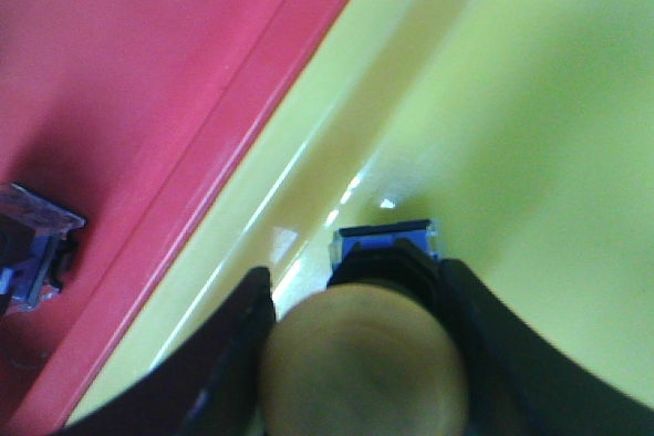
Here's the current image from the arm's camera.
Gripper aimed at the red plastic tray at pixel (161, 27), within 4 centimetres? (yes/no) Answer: No.
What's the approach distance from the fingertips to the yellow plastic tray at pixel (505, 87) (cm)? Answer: The yellow plastic tray at pixel (505, 87): 6.6 centimetres.
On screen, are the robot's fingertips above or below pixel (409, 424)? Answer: The robot's fingertips appear above pixel (409, 424) in the 2D image.
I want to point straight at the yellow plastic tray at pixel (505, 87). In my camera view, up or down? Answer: The answer is up.
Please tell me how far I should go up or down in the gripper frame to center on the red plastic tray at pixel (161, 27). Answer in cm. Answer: Move 4.7 centimetres up.
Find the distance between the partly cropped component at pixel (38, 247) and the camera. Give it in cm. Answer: Around 16.8 centimetres.
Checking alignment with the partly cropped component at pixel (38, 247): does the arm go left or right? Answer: Hmm, left.
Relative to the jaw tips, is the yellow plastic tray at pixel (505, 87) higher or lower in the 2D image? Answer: In the 2D image, the yellow plastic tray at pixel (505, 87) appears higher than the jaw tips.
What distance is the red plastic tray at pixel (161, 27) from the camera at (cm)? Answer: Estimated at 18.4 centimetres.
